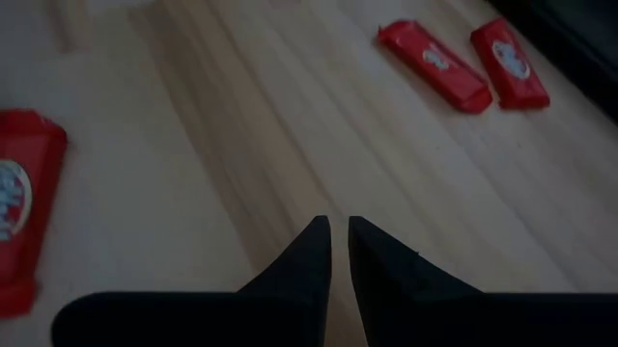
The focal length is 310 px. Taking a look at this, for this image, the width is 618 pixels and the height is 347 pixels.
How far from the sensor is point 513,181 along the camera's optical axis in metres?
0.19

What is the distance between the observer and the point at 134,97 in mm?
174

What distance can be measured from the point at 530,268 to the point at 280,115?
0.16m

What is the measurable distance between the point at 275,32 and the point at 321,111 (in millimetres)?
70

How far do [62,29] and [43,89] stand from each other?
4.5cm

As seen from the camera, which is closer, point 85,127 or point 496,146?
point 85,127

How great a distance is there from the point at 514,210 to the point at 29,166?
9.87 inches

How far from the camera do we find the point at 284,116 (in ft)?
0.61

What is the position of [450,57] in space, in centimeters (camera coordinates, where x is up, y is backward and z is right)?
(8.2, -21.5, 9.5)

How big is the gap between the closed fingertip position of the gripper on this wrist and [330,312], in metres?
0.06

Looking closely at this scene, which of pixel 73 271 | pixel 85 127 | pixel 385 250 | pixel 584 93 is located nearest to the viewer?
pixel 385 250

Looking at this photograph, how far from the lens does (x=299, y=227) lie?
158mm

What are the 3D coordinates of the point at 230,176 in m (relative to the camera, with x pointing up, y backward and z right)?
(-0.001, -0.163, -0.042)

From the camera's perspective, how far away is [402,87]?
0.690ft

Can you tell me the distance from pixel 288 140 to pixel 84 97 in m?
0.11

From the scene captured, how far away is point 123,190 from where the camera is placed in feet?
0.49

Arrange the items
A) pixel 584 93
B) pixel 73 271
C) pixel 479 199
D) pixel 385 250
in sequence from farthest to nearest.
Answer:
pixel 584 93
pixel 479 199
pixel 73 271
pixel 385 250

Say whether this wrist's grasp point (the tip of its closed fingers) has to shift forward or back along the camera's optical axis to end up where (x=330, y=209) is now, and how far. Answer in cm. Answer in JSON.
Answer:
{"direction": "forward", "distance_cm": 5.5}

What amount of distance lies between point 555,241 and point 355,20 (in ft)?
0.64

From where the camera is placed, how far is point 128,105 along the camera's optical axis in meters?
0.17

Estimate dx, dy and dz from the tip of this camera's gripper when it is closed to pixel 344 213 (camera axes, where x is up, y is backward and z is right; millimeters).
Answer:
(-1, -56, 6)

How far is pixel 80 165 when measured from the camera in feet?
0.50

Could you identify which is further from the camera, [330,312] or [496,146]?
[496,146]

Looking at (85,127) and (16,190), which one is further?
(85,127)

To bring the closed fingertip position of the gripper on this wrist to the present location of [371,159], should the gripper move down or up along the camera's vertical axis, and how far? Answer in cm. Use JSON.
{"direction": "up", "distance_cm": 2.8}

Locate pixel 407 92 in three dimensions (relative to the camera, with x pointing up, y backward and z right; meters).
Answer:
(0.056, -0.209, 0.063)

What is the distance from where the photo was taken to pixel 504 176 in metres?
0.19
